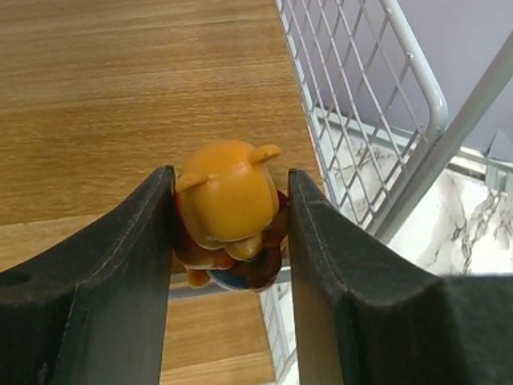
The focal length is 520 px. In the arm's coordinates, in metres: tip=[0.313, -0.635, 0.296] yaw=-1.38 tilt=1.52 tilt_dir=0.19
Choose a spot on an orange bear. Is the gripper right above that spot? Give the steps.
Orange bear: at (229, 206)
Where the gripper would land: (222, 369)
Offset right in the image ≈ -0.001 m
Offset up in the image ≈ -0.020 m (measured parallel to the ground, though from here the point appears above the landing spot)
Image right, in the arm's axes = (cos(yaw), sin(yaw)) = (cos(-1.38), sin(-1.38)) = (0.190, -0.982)
Image up, in the arm's axes = (-sin(yaw), cos(yaw)) = (0.982, 0.190)
Move = offset right × image right + offset up × image up = -0.001 × (0.190, -0.982) + (-0.020) × (0.982, 0.190) = (-0.020, -0.003) m
Target = tip + move = (0.313, -0.635) + (-0.020, -0.003) = (0.293, -0.638) m
Length of the move = √((-0.020)² + (-0.003)²) = 0.02022 m
Lined up (within 0.02 m)? 0.02022 ≥ 0.02, so no
